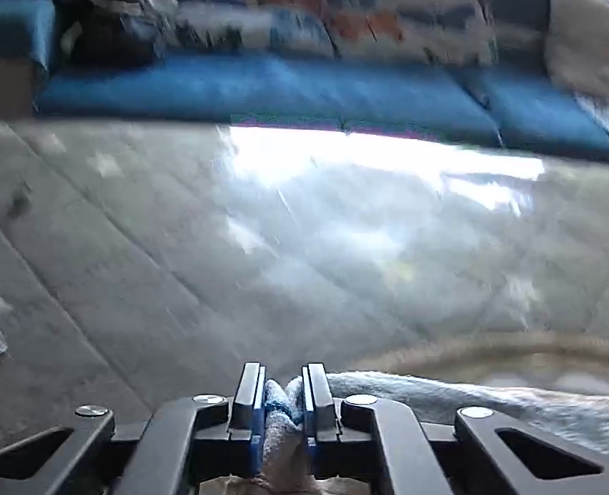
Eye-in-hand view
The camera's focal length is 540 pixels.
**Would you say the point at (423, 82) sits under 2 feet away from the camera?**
no

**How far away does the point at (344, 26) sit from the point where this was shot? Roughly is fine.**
5 feet

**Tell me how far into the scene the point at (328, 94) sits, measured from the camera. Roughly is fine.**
4 feet

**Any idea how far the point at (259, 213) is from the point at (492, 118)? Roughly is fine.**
4 feet

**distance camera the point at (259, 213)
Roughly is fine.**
1 foot

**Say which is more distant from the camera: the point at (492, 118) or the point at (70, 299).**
the point at (492, 118)

